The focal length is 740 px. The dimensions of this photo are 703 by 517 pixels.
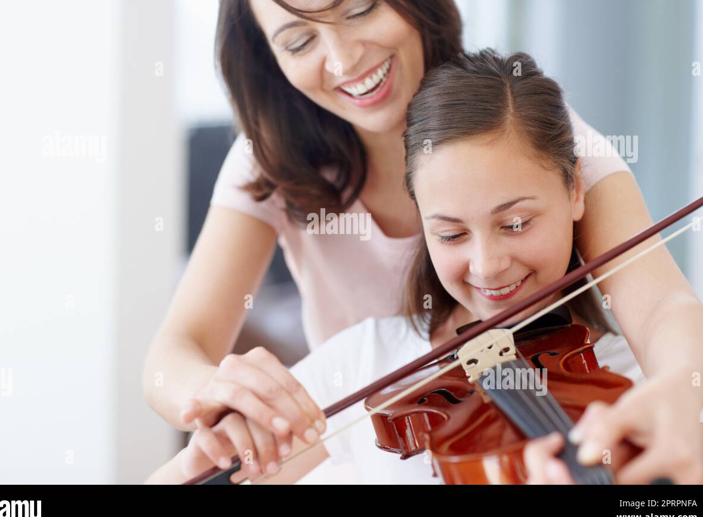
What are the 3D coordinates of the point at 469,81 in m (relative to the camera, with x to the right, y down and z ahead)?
(0.12, -0.19, 0.79)

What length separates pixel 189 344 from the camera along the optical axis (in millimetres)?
922

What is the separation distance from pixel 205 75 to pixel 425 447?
58.1 inches

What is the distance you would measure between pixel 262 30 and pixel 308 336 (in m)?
0.55

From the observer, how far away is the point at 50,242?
1.56 meters

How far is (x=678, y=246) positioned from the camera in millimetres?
1892

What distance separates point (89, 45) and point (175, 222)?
43cm

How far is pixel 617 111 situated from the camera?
5.98ft

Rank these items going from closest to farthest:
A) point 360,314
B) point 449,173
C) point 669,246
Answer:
1. point 449,173
2. point 360,314
3. point 669,246

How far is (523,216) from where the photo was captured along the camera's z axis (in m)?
0.73

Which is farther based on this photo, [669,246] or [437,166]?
[669,246]

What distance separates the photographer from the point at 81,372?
162cm

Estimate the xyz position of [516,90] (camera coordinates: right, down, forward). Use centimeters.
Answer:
(18, -18, 79)

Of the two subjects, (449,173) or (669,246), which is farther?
(669,246)

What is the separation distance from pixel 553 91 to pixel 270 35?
14.1 inches

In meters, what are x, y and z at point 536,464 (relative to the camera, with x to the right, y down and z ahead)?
(0.12, 0.13, 0.47)

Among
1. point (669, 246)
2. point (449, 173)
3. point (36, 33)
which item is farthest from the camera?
point (669, 246)

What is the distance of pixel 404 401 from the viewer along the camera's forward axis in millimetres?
730

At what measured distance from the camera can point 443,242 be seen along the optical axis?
761mm

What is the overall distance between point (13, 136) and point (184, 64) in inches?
18.2

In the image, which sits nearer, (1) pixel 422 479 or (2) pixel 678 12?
(1) pixel 422 479

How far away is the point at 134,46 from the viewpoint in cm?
160

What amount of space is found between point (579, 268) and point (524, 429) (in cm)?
20
